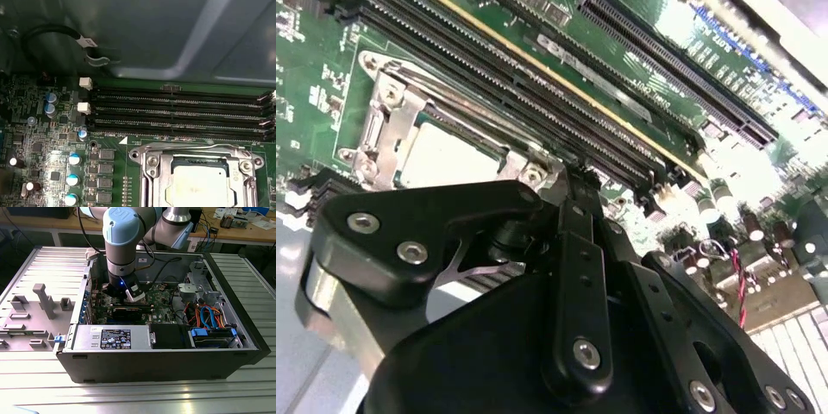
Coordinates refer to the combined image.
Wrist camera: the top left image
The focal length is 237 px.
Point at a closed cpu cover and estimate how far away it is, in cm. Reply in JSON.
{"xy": [159, 167], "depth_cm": 17.3}
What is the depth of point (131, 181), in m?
0.175
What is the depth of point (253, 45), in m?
0.146
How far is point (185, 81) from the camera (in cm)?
19.6
